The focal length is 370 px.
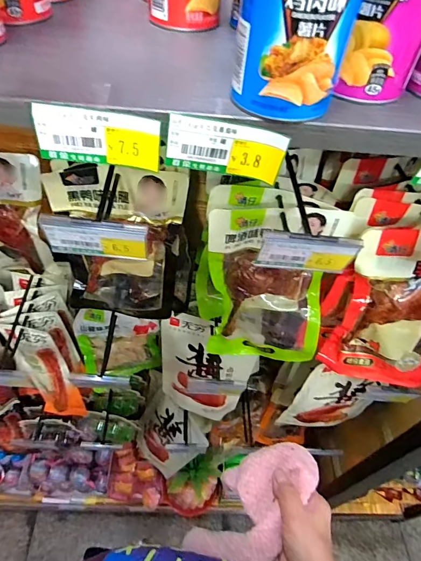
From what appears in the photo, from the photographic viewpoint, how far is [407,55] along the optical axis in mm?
242

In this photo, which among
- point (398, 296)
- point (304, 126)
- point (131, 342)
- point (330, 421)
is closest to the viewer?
point (304, 126)

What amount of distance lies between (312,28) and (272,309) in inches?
12.45

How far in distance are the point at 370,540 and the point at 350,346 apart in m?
0.990

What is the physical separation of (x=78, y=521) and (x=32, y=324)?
0.871 meters

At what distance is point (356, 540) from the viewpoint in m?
1.127

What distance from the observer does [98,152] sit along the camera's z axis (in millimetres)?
250

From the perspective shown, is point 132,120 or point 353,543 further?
point 353,543

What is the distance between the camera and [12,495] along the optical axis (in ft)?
3.530

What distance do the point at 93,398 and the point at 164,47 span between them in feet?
2.487

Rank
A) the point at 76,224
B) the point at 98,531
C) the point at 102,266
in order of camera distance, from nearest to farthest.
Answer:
1. the point at 76,224
2. the point at 102,266
3. the point at 98,531

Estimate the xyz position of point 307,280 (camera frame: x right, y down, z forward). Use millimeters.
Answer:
(117, 0, 442)

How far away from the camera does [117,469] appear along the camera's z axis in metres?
1.015

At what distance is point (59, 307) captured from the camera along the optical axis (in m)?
0.641

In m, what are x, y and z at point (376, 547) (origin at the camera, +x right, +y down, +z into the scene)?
(0.505, 0.815, 1.114)

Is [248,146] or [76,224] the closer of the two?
[248,146]

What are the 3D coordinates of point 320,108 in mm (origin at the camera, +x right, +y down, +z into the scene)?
(69, -109, 231)

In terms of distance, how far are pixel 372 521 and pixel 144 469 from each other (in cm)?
73.6

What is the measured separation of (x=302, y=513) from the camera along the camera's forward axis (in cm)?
38.9

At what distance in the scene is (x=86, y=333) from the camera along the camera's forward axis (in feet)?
2.065

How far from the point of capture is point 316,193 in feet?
1.374

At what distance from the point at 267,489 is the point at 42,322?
426mm
